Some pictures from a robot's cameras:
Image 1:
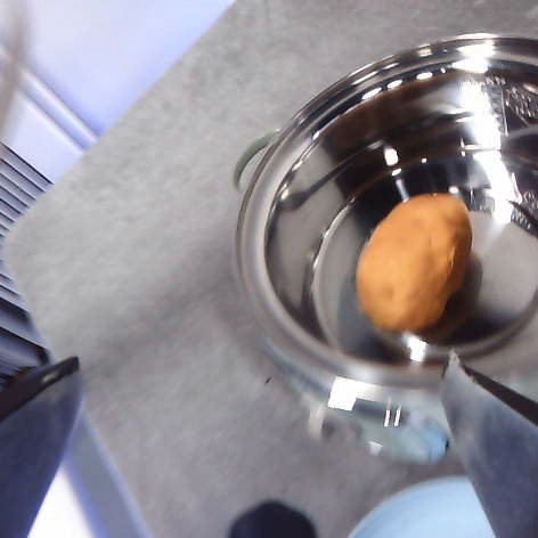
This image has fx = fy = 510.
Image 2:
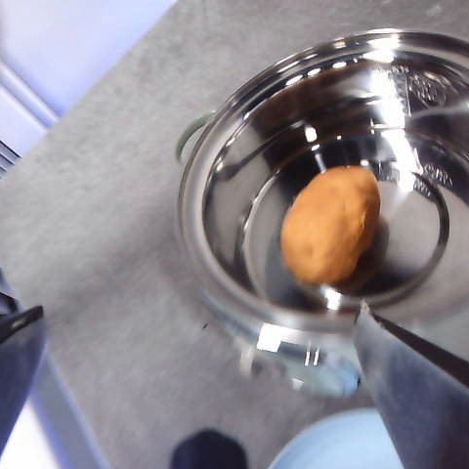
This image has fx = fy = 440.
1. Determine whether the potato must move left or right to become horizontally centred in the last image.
left
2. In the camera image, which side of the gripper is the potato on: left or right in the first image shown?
right
